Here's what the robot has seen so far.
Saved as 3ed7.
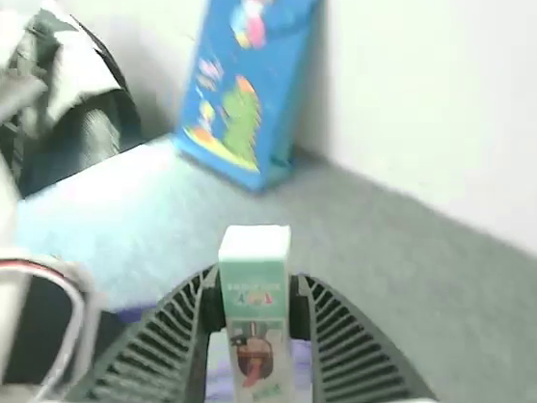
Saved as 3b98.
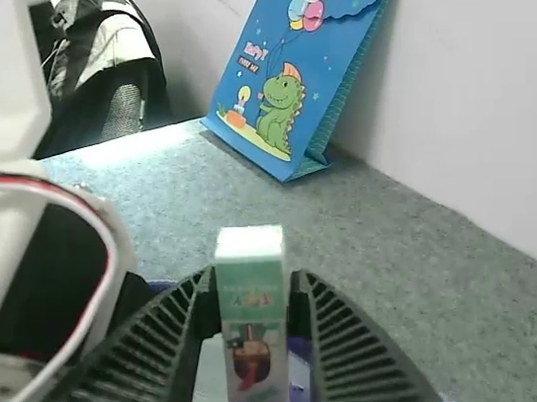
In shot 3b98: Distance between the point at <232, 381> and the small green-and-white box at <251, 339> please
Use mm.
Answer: roughly 16 mm
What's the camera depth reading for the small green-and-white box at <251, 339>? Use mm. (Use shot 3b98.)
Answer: Maybe 123 mm.
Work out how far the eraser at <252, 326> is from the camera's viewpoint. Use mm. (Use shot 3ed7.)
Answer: 123 mm, roughly.
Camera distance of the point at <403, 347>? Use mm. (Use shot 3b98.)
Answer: Depth: 363 mm.
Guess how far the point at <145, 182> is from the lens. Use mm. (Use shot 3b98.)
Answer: That's 532 mm.
